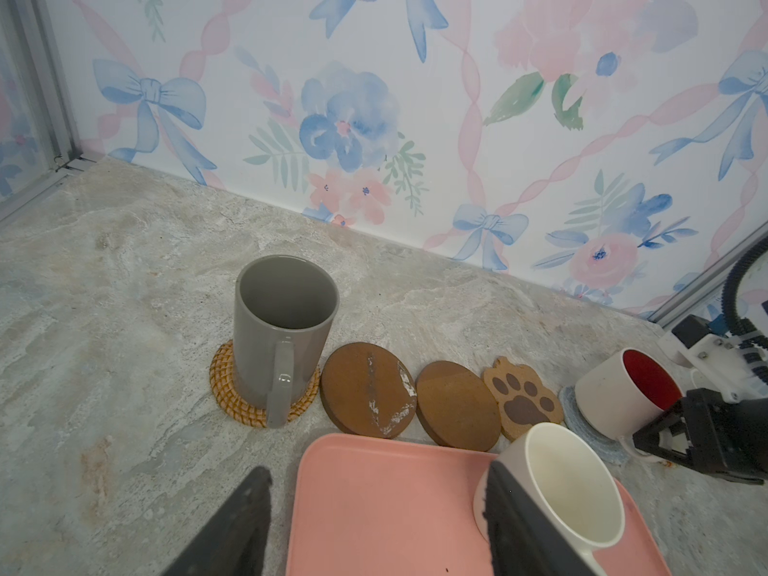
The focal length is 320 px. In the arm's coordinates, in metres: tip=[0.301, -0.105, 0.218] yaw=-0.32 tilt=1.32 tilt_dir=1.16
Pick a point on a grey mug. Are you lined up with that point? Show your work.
Grey mug: pixel (285, 290)
Going straight down, the gripper lands: below the picture
Error right in the picture ≈ -0.041 m
Error up in the picture ≈ 0.189 m
Picture right, in the arm's axes = (cos(yaw), sin(yaw)) = (cos(-0.32), sin(-0.32)) = (0.949, -0.315)
Picture up, in the arm's axes = (-sin(yaw), cos(yaw)) = (0.315, 0.949)
Move = error right * picture right + error up * picture up = -0.041 * (0.949, -0.315) + 0.189 * (0.315, 0.949) = (0.021, 0.192) m
Goal = tip + move = (0.301, -0.105) + (0.021, 0.192) = (0.322, 0.087) m
Length of the move = sqrt(0.021^2 + 0.192^2) = 0.193 m
Lined up (within 0.02 m)? 0.193 >= 0.02, so no
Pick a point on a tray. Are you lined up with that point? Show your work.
Tray: pixel (385, 495)
Going straight down, the gripper lands: below the picture
Error right in the picture ≈ 0.084 m
Error up in the picture ≈ 0.070 m
Picture right, in the arm's axes = (cos(yaw), sin(yaw)) = (cos(-0.32), sin(-0.32)) = (0.949, -0.315)
Picture up, in the arm's axes = (-sin(yaw), cos(yaw)) = (0.315, 0.949)
Move = error right * picture right + error up * picture up = 0.084 * (0.949, -0.315) + 0.070 * (0.315, 0.949) = (0.102, 0.040) m
Goal = tip + move = (0.301, -0.105) + (0.102, 0.040) = (0.403, -0.065) m
Length of the move = sqrt(0.102^2 + 0.040^2) = 0.110 m
Lined up (within 0.02 m)? 0.110 >= 0.02, so no
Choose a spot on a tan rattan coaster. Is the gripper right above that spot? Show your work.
Tan rattan coaster: pixel (253, 416)
Going straight down, the gripper lands: below the picture
Error right in the picture ≈ -0.044 m
Error up in the picture ≈ 0.119 m
Picture right, in the arm's axes = (cos(yaw), sin(yaw)) = (cos(-0.32), sin(-0.32)) = (0.949, -0.315)
Picture up, in the arm's axes = (-sin(yaw), cos(yaw)) = (0.315, 0.949)
Move = error right * picture right + error up * picture up = -0.044 * (0.949, -0.315) + 0.119 * (0.315, 0.949) = (-0.004, 0.127) m
Goal = tip + move = (0.301, -0.105) + (-0.004, 0.127) = (0.297, 0.022) m
Length of the move = sqrt((-0.004)^2 + 0.127^2) = 0.127 m
Lined up (within 0.02 m)? 0.127 >= 0.02, so no
